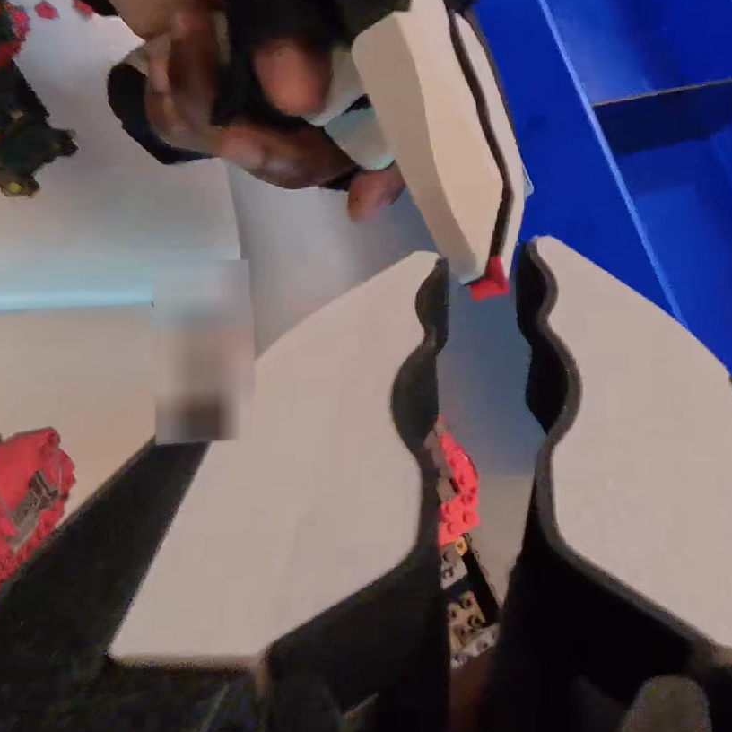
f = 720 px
**What's the distance from my viewpoint to the spot at pixel x=710, y=593?
[A] 3.8 centimetres
[B] 6.5 centimetres**
B

**Which is closer to the camera if you compare the spot at pixel x=292, y=345 and the spot at pixel x=56, y=326?
[A] the spot at pixel x=292, y=345
[B] the spot at pixel x=56, y=326**
A

**Depth estimate for the spot at pixel x=680, y=551, please.
[A] 6.9 centimetres
[B] 11.1 centimetres
[C] 4.3 centimetres
[D] 2.7 centimetres**
A

**Kindly provide the distance between the spot at pixel x=257, y=537 and the spot at pixel x=680, y=551.
[A] 6.2 centimetres
[B] 4.3 centimetres
[C] 9.1 centimetres
[D] 2.9 centimetres**
B

